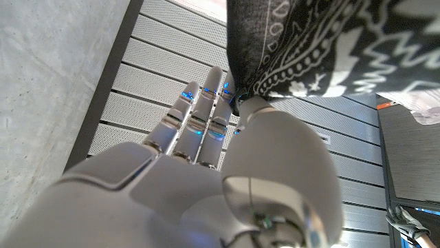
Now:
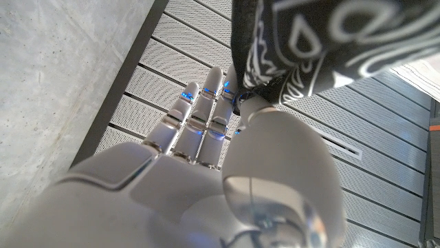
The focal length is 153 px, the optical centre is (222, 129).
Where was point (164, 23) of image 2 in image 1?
[133, 46]
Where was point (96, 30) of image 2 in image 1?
[64, 65]
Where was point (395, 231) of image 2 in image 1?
[367, 200]
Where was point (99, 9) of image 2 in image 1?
[65, 45]
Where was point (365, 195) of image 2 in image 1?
[338, 174]
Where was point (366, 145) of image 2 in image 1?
[332, 131]
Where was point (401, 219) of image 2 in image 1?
[369, 188]
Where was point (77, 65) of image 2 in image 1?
[47, 103]
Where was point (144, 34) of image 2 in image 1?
[113, 60]
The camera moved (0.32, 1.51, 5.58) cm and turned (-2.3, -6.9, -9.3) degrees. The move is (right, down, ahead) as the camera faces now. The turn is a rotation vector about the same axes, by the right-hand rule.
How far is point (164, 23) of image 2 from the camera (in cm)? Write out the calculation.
In image 1: (133, 46)
Lens distortion: small, but non-square pixels can throw off triangulation
Depth ≈ 106.9 cm
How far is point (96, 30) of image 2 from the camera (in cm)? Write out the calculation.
In image 1: (64, 65)
Lens distortion: small, but non-square pixels can throw off triangulation
Depth ≈ 70.4 cm
